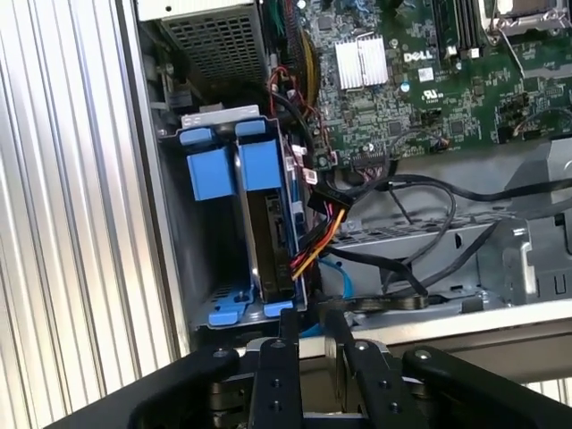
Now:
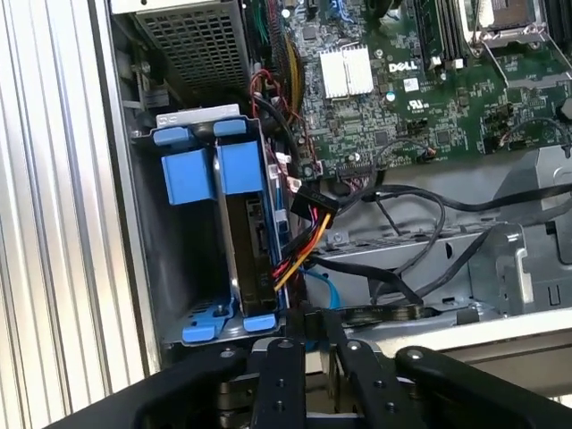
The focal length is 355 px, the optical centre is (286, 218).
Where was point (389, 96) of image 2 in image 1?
[403, 87]
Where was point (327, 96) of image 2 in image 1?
[342, 87]
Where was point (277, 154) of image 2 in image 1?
[293, 146]
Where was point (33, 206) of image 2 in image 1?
[62, 194]
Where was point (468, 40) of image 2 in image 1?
[486, 28]
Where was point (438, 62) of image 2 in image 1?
[453, 51]
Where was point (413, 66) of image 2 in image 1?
[428, 55]
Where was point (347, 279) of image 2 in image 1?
[359, 267]
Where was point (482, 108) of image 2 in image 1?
[497, 97]
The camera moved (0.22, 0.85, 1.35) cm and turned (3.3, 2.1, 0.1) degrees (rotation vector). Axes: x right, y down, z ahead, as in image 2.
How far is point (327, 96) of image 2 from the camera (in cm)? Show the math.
Match in image 1: (342, 87)
Lens distortion: small
Corrected for the turn = (342, 87) rotated by (-3.3, -2.1, -0.1) degrees = (328, 110)
Shift in y = 110 − 96 = 14 px
Pixels from centre = 110 − 218 = -108 px
Depth = (focal length × move down − pixels from centre × move ahead) ÷ shift = (355 × 0.85 − (-108) × 1.35) ÷ 14 = (301.75 − (-145.8)) ÷ 14 = 447.55 ÷ 14 = 32.0 cm
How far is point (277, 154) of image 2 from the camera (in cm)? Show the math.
Match in image 1: (293, 146)
Lens distortion: small
Corrected for the turn = (293, 146) rotated by (-3.3, -2.1, -0.1) degrees = (280, 167)
Shift in y = 167 − 154 = 13 px
Pixels from centre = 167 − 218 = -51 px
Depth = (focal length × move down − pixels from centre × move ahead) ÷ shift = (355 × 0.85 − (-51) × 1.35) ÷ 13 = (301.75 − (-68.85)) ÷ 13 = 370.6 ÷ 13 = 28.5 cm
